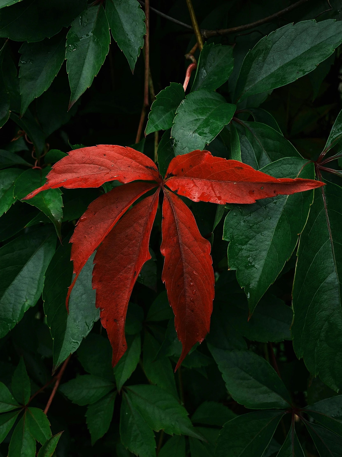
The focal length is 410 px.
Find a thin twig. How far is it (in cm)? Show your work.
Pixel: (56, 384)
Edges: (45, 413), (70, 354)
Span in pixels = √((70 - 45)² + (413 - 354)²) = 64 px
True span ≈ 5.0 cm
Depth = focal length × true span / span in pixels = 410 × 5.0 / 64 = 32.0 cm
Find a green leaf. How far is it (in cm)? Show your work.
Pixel: (266, 231)
Edges: (250, 312), (299, 158)
Span in pixels = √((299 - 250)² + (312 - 158)²) = 162 px
True span ≈ 8.8 cm
Depth = focal length × true span / span in pixels = 410 × 8.8 / 162 = 22.3 cm
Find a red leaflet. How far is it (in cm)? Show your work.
Pixel: (186, 273)
Edges: (172, 193), (177, 368)
Span in pixels = √((177 - 172)² + (368 - 193)²) = 175 px
True span ≈ 8.9 cm
Depth = focal length × true span / span in pixels = 410 × 8.9 / 175 = 20.9 cm
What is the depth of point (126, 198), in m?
0.22
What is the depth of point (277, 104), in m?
0.41
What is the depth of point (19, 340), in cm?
36.8
